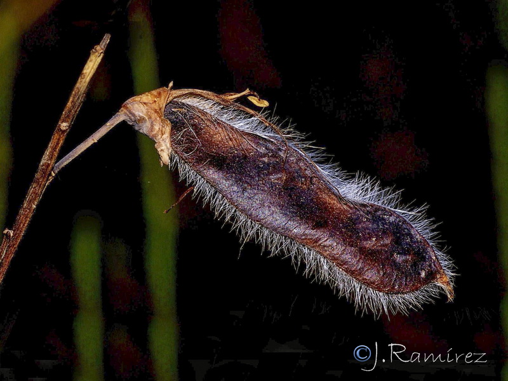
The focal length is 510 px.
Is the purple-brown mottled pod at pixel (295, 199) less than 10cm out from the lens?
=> yes
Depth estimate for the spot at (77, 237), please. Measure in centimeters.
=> 6.4
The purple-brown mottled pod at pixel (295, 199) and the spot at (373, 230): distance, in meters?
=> 0.010
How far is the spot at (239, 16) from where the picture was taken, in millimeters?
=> 63
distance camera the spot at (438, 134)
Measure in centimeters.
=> 6.4
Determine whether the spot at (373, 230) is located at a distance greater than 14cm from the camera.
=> no
